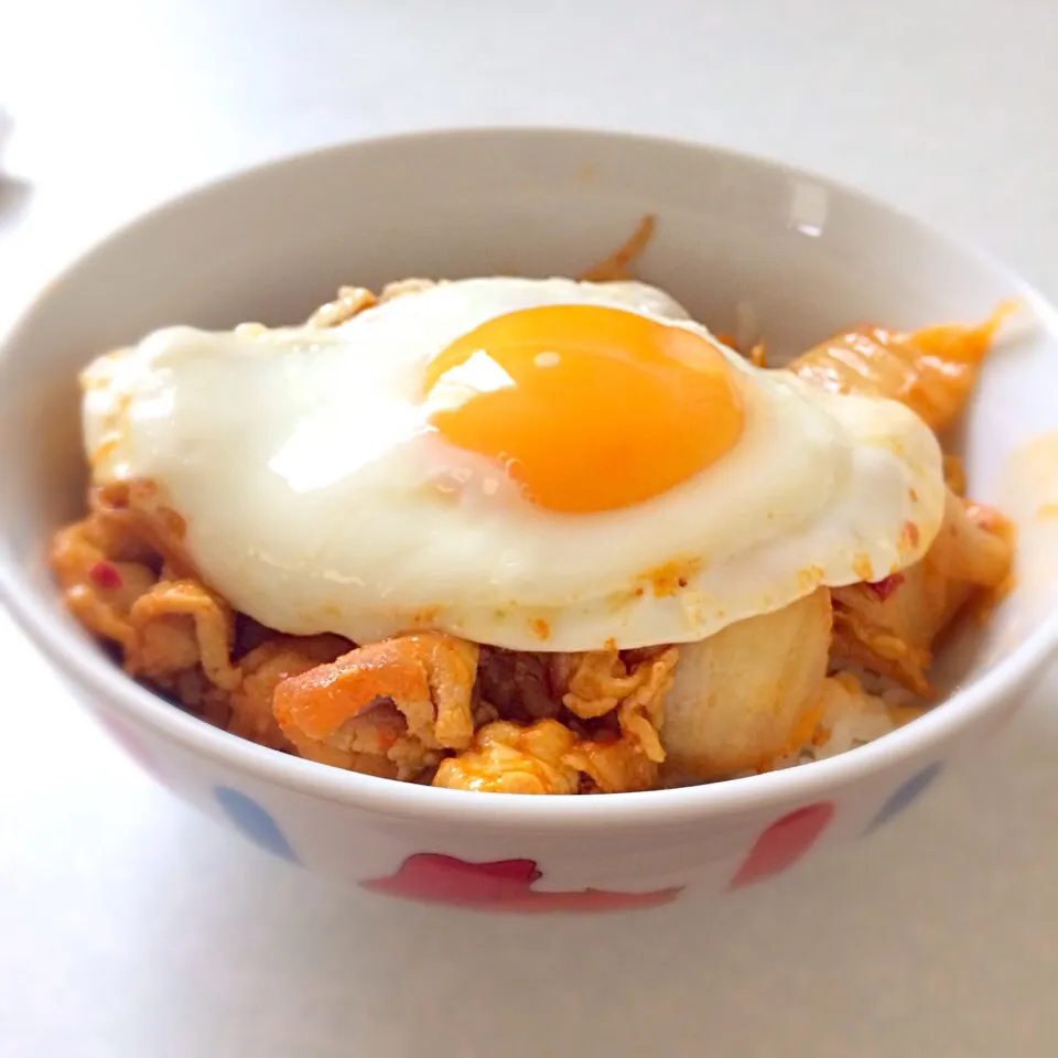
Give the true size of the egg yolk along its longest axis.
4.0 cm
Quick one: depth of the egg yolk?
22.3 cm
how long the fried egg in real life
10.8 cm
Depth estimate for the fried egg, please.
21.9 cm
